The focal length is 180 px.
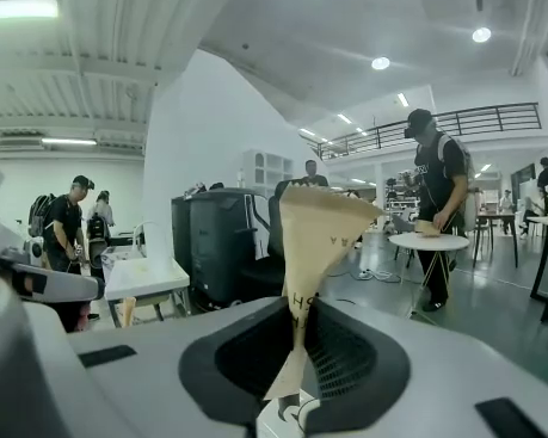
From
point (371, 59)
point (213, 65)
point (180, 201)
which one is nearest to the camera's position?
point (180, 201)

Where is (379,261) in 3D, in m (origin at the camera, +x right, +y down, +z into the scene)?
(1.629, 0.701, 2.503)

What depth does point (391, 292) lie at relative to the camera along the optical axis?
152.3cm

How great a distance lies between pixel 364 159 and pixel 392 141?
1218mm

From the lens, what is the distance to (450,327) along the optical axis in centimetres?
81.5

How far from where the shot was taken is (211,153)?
2.512m

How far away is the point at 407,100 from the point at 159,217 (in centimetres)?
821.4

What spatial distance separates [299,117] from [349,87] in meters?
2.829

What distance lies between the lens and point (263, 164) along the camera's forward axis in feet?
9.916

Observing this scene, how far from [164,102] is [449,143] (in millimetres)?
2490

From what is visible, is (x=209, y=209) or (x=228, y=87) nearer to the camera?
(x=209, y=209)

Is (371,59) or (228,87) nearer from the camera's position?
(228,87)

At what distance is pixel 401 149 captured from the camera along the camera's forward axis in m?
4.344

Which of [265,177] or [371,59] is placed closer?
[265,177]

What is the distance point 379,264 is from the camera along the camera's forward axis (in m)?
2.383

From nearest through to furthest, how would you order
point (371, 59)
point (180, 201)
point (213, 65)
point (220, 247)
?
point (220, 247)
point (180, 201)
point (213, 65)
point (371, 59)

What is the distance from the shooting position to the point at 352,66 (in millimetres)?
4189

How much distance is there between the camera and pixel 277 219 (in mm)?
1646

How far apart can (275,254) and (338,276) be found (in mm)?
1071

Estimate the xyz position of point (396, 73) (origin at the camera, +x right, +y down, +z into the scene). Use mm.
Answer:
(3770, -4680, 3880)

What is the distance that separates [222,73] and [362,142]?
5.207 meters

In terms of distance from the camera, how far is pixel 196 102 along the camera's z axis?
231.9 cm

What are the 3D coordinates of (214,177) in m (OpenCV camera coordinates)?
(-0.871, -0.594, 2.550)
